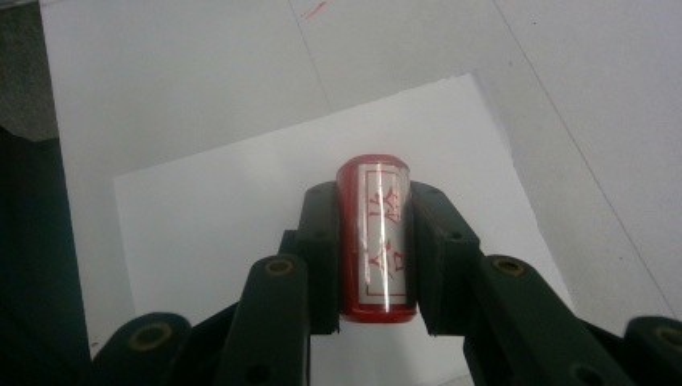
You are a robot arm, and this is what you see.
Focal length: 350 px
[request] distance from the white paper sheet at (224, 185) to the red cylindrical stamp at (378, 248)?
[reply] 73 mm
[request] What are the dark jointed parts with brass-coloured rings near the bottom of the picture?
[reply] Gripper fingers
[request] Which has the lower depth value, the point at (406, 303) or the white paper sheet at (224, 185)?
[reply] the point at (406, 303)
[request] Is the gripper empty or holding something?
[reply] Holding something
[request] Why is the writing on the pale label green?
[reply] It isn't green; it's red.
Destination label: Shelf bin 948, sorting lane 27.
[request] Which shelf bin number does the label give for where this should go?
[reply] The label gives shelf bin 948.
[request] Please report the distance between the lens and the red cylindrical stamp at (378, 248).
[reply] 86 mm
